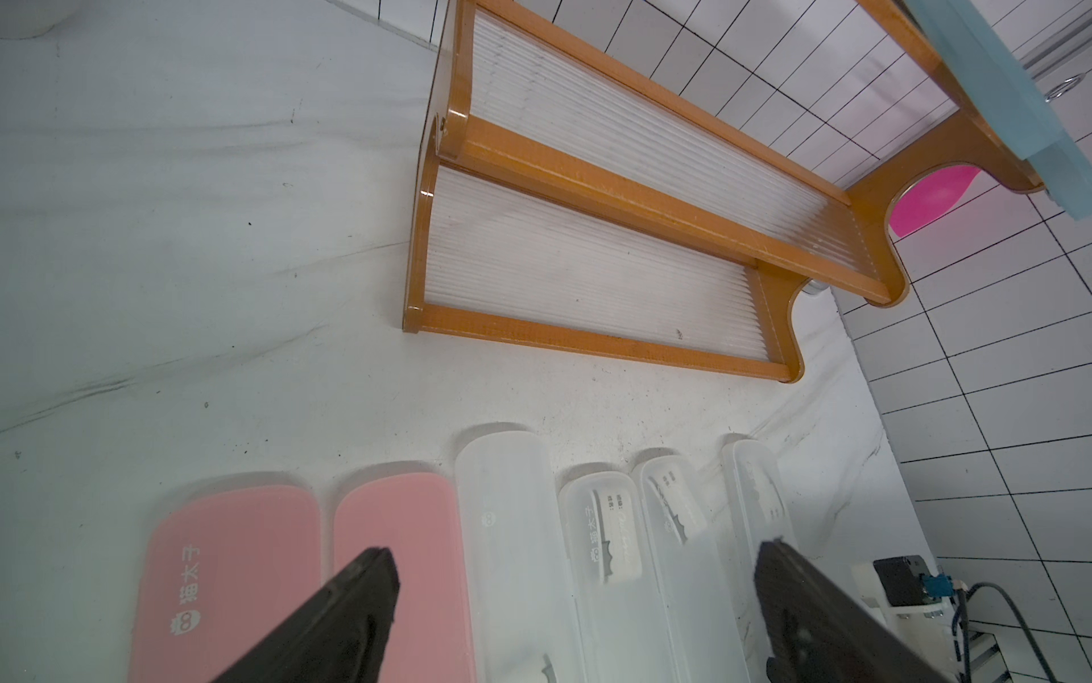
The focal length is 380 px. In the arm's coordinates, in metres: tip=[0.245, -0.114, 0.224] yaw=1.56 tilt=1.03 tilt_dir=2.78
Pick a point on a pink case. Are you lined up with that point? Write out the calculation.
Pink case: pixel (400, 513)
Spot straight below the gripper: (411, 553)
Error right in the picture ≈ -0.011 m
Error up in the picture ≈ 0.022 m
Picture right, in the arm's axes = (cos(yaw), sin(yaw)) = (cos(1.56), sin(1.56)) = (0.011, 1.000)
Picture up, in the arm's axes = (-sin(yaw), cos(yaw)) = (-1.000, 0.011)
Move = error right · picture right + error up · picture up = -0.011 · (0.011, 1.000) + 0.022 · (-1.000, 0.011) = (-0.022, -0.011) m
Goal = tip + move = (0.245, -0.114) + (-0.022, -0.011) = (0.223, -0.125) m
Distance to move = √((-0.022)² + (-0.011)²) = 0.025 m
Lined up (within 0.02 m)? 0.025 ≥ 0.02, so no
